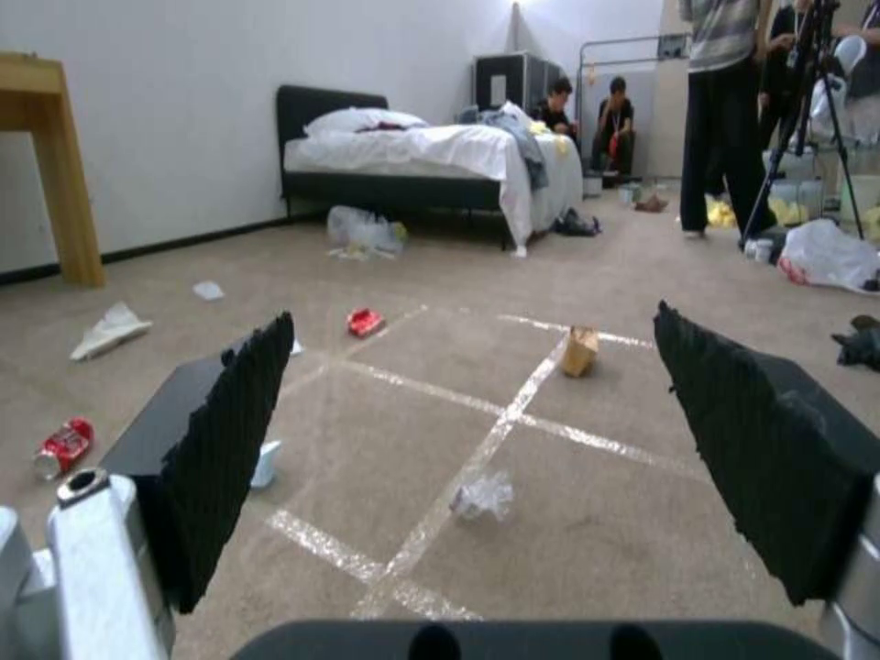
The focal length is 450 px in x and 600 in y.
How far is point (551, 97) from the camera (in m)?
4.942
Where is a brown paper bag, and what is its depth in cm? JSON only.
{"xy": [582, 351], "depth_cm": 130.5}
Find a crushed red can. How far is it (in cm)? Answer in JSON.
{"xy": [71, 441], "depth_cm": 100.9}
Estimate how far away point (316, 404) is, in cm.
120.9
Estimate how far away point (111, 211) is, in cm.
257.4
